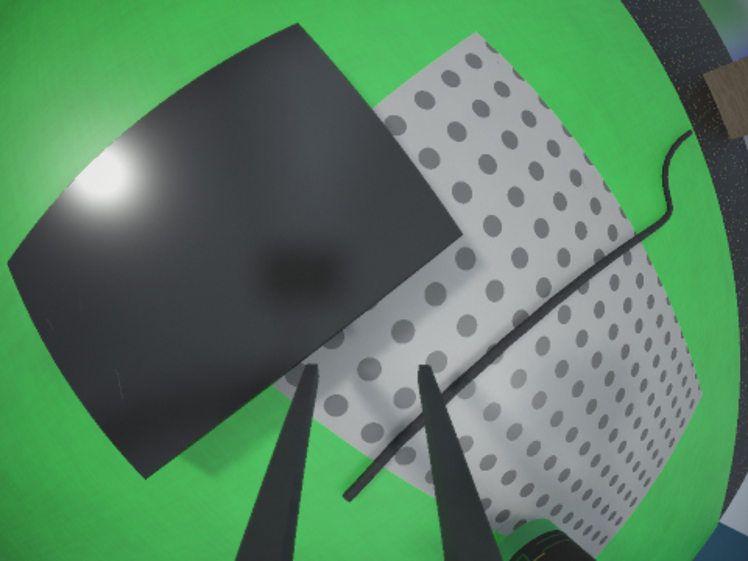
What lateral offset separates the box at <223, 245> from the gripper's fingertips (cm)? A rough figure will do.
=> I'd say 5 cm to the left.
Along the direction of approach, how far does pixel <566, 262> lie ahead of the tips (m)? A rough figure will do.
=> Still 0.06 m.
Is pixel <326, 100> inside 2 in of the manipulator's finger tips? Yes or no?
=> No
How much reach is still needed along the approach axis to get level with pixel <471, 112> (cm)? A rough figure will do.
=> Around 8 cm to go.
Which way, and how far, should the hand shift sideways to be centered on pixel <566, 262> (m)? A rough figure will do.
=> Something like 0.11 m to the right.
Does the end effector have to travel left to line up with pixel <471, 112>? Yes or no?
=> No
